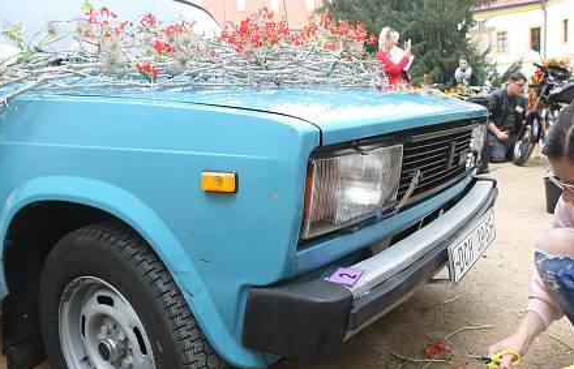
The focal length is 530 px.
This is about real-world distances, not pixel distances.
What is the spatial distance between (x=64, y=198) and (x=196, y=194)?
519 millimetres

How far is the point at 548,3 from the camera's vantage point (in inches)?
1485

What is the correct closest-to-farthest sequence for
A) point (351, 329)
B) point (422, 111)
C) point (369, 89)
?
point (351, 329)
point (422, 111)
point (369, 89)

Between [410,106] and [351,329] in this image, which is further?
[410,106]

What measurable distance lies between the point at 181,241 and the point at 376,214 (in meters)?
0.63

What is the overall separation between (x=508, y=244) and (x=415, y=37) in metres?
14.8

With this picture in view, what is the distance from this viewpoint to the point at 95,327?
1.93 m

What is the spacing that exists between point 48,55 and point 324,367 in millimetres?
1722

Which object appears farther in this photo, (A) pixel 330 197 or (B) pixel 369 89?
(B) pixel 369 89

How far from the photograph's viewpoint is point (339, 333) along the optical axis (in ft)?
4.55

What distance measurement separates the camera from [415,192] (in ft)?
6.51

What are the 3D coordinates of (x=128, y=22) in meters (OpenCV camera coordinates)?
(-0.76, -0.78, 2.62)

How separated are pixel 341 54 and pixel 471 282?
165 cm

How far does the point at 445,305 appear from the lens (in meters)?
2.93

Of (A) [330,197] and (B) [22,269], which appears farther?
(B) [22,269]

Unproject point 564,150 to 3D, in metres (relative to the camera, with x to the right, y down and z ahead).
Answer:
(0.82, -0.10, 1.52)

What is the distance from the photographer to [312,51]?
2.67 meters

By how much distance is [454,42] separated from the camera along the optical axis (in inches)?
678

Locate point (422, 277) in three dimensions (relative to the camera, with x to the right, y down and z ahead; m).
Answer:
(0.46, 0.31, 1.76)

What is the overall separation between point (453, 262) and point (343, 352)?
812mm

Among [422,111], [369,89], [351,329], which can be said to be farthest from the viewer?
[369,89]

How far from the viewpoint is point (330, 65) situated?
2.59m

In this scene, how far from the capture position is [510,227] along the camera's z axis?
444 cm
